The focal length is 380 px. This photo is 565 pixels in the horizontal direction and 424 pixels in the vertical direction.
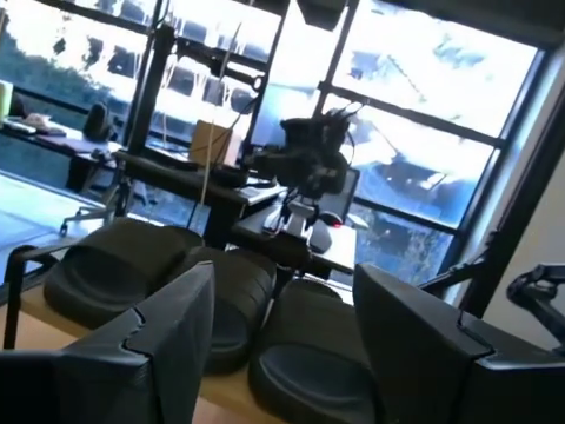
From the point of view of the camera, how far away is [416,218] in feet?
11.456

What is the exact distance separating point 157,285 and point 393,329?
25.8 centimetres

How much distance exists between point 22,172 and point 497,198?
4.220 m

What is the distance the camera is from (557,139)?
638 mm

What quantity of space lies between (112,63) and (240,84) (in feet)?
7.999

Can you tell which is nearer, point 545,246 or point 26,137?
point 26,137

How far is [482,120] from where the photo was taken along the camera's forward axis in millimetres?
3337

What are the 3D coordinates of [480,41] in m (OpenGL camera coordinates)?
(1.599, 1.380, -3.213)

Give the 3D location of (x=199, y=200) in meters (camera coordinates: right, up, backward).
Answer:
(-0.245, 0.032, -1.097)

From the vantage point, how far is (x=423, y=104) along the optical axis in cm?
333.8

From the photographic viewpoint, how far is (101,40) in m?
3.141

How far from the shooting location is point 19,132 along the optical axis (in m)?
1.903

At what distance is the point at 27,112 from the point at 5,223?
0.887 m

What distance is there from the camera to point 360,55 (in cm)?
329.1

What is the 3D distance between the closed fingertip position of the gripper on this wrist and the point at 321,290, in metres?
0.341

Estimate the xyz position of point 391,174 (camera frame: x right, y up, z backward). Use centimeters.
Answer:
(95.8, 32.9, -347.8)

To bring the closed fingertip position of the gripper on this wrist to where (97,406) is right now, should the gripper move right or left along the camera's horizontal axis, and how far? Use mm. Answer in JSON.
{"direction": "left", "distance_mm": 20}

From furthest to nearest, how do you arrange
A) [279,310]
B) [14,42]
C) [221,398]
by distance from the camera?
[14,42]
[279,310]
[221,398]

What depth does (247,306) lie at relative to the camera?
0.990 feet

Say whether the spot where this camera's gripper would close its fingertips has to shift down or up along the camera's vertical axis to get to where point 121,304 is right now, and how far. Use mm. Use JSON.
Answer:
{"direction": "down", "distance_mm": 50}

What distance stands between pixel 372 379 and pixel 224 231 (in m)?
0.837

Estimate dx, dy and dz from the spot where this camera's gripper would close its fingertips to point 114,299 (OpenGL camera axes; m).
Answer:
(-0.130, -0.047, -0.172)

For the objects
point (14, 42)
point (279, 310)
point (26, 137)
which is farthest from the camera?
point (14, 42)

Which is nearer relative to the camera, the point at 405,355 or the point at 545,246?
the point at 405,355

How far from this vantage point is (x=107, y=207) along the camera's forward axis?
305.0cm

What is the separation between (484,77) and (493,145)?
57.0 centimetres

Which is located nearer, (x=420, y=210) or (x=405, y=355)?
(x=405, y=355)
